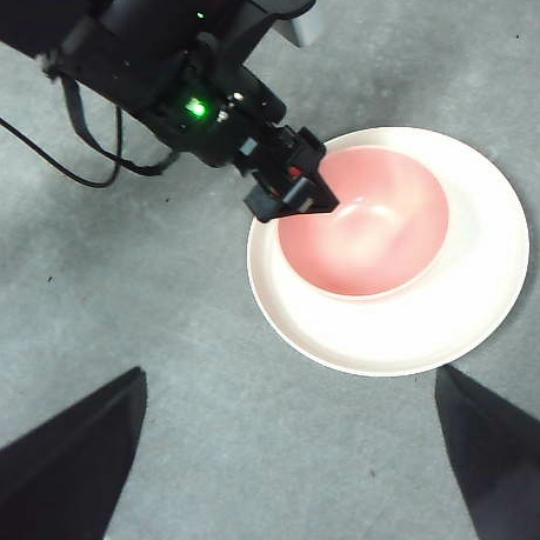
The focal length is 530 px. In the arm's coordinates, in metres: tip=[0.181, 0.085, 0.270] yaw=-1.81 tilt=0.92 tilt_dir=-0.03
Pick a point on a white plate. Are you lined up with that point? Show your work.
White plate: pixel (415, 328)
Going straight down, the gripper lands at: (397, 497)
Offset right in the picture ≈ 0.024 m
Offset up in the picture ≈ 0.107 m
Picture right, in the arm's axes = (cos(yaw), sin(yaw)) = (cos(-1.81), sin(-1.81)) = (-0.237, -0.972)
Picture up, in the arm's axes = (-sin(yaw), cos(yaw)) = (0.972, -0.237)
Move = offset right × picture right + offset up × picture up = 0.024 × (-0.237, -0.972) + 0.107 × (0.972, -0.237) = (0.098, -0.049) m
Goal = tip + move = (0.181, 0.085) + (0.098, -0.049) = (0.279, 0.036) m
Length of the move = √(0.098² + (-0.049)²) = 0.110 m
Lined up (within 0.02 m)? 0.110 ≥ 0.02, so no
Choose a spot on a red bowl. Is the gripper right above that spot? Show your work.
Red bowl: pixel (384, 233)
Going straight down, the gripper lands at: (397, 497)
Offset right in the picture ≈ 0.009 m (as if seen from straight overhead; perspective puts the point's pixel left of the landing spot)
Offset up in the picture ≈ 0.187 m
Picture right, in the arm's axes = (cos(yaw), sin(yaw)) = (cos(-1.81), sin(-1.81)) = (-0.237, -0.972)
Picture up, in the arm's axes = (-sin(yaw), cos(yaw)) = (0.972, -0.237)
Move = offset right × picture right + offset up × picture up = 0.009 × (-0.237, -0.972) + 0.187 × (0.972, -0.237) = (0.180, -0.053) m
Goal = tip + move = (0.181, 0.085) + (0.180, -0.053) = (0.361, 0.032) m
Length of the move = √(0.180² + (-0.053)²) = 0.188 m
Lined up (within 0.02 m)? 0.188 ≥ 0.02, so no
